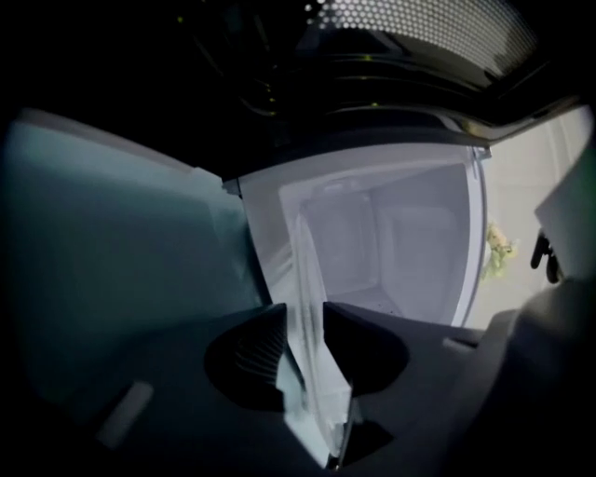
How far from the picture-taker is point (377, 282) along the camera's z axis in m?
0.35

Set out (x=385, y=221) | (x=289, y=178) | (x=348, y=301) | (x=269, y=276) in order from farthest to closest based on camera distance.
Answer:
(x=348, y=301) > (x=385, y=221) > (x=269, y=276) > (x=289, y=178)

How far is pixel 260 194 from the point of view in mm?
95

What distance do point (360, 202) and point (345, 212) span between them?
0.05m

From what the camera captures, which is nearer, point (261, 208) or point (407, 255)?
point (261, 208)

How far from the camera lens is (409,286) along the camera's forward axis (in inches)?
8.83

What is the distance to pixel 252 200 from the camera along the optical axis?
95 millimetres

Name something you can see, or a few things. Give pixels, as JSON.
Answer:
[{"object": "plate", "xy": [313, 265]}]

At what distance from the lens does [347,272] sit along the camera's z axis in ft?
1.20

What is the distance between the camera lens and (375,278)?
0.35m

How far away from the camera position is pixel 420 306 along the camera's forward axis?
194 mm

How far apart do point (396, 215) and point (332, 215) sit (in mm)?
149

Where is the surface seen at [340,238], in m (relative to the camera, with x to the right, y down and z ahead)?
(0.101, 0.007, 0.354)

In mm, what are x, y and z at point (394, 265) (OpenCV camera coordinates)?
(205, 66, 271)

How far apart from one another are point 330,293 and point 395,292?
172 mm

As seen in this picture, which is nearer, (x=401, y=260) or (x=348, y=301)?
(x=401, y=260)

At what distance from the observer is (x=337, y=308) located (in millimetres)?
82

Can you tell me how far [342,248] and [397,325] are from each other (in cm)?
31.5
